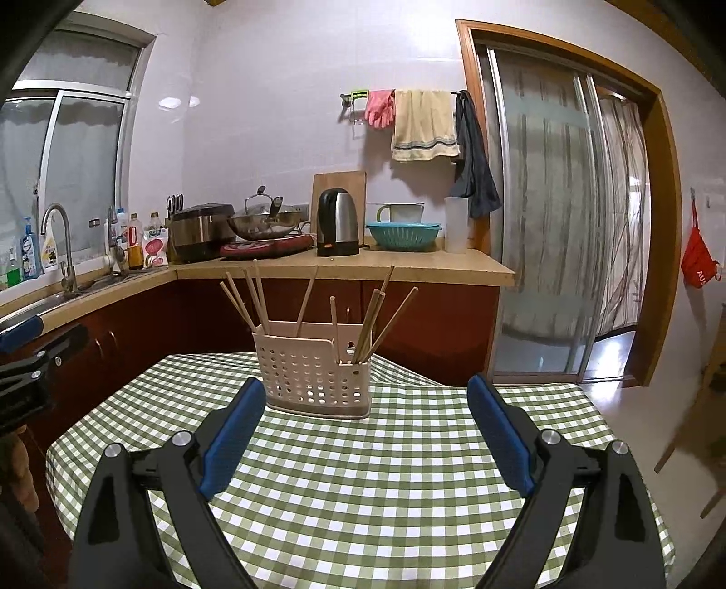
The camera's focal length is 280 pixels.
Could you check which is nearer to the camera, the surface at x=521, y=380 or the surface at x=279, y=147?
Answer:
The surface at x=279, y=147.
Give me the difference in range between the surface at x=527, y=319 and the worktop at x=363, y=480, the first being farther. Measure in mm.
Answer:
~1150mm.
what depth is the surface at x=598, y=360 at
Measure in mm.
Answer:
~1410mm.
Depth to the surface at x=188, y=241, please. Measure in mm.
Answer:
~948mm.
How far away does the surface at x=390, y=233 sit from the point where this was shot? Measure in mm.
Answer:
~973mm.
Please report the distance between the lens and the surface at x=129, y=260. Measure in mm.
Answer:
~953mm.
